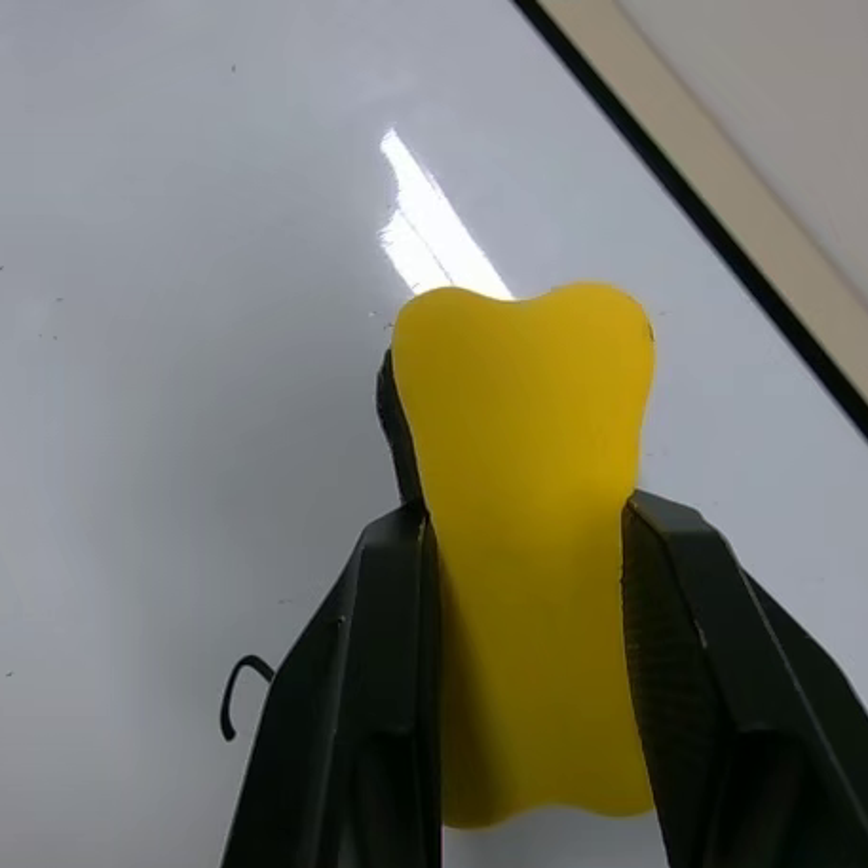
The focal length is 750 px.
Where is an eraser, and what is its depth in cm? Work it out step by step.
Location: (528, 589)
Endpoints: (518, 300), (560, 805)
Size in the image = √((560 - 518)² + (805 - 300)²) = 507 px
True size ≈ 6.4 cm
Distance = focal length × true size / size in the image = 750 × 6.4 / 507 = 9.5 cm
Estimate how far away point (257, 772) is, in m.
0.06
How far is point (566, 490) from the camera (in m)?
0.09
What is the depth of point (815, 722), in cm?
6.3
